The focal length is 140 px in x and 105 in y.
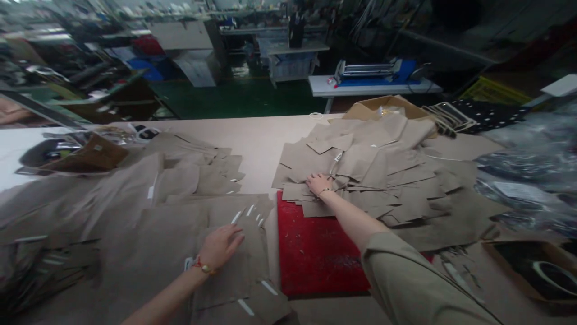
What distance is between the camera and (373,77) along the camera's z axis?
52.93 inches

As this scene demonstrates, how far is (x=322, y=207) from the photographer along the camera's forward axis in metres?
0.535

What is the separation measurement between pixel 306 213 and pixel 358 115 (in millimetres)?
774

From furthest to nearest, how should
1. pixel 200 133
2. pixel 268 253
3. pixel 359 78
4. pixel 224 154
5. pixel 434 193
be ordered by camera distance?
pixel 359 78 → pixel 200 133 → pixel 224 154 → pixel 434 193 → pixel 268 253

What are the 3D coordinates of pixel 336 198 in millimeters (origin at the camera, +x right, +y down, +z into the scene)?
(167, 143, 435)

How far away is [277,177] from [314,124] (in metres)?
0.542

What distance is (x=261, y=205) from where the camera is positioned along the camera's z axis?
572 mm

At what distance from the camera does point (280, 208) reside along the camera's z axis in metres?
0.551

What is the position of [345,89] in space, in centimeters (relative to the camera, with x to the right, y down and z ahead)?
(61.7, -94.4, 138.0)

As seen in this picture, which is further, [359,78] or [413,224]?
[359,78]

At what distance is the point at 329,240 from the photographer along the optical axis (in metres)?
0.469

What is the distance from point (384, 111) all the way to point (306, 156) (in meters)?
0.604

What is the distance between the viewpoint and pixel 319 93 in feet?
4.489

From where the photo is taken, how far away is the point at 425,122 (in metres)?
0.625

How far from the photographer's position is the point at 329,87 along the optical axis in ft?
4.579

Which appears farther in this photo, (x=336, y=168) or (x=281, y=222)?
(x=336, y=168)

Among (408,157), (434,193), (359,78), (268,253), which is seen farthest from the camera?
(359,78)

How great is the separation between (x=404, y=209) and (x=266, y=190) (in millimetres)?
509

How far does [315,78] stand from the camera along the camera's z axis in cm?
149.6

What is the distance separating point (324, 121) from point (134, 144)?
1141mm

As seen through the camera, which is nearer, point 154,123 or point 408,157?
point 408,157

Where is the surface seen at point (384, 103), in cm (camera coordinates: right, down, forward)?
(60.5, -46.8, 84.6)

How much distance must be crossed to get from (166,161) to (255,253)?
62.0 cm
